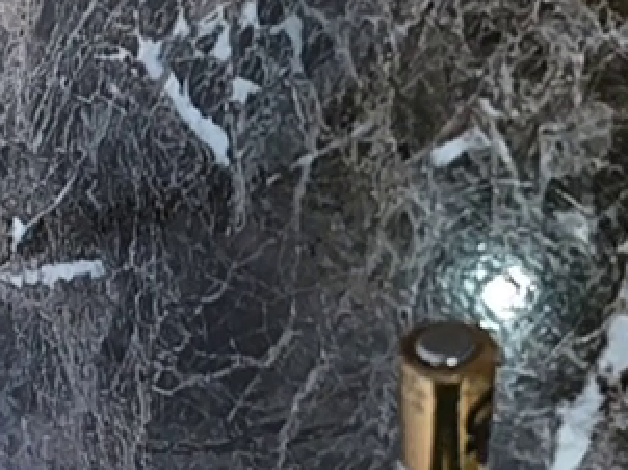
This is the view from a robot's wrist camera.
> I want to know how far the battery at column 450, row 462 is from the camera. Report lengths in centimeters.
7.1
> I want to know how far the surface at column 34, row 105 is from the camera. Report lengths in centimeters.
19.2
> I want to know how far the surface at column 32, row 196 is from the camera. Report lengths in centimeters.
19.9
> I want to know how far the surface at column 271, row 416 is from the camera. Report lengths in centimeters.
16.2
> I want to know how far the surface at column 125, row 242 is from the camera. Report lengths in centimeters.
17.8
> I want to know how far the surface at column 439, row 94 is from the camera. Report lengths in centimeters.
12.5
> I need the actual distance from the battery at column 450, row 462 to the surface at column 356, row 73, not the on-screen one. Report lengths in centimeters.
8.3
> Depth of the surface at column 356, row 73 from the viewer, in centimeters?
13.3
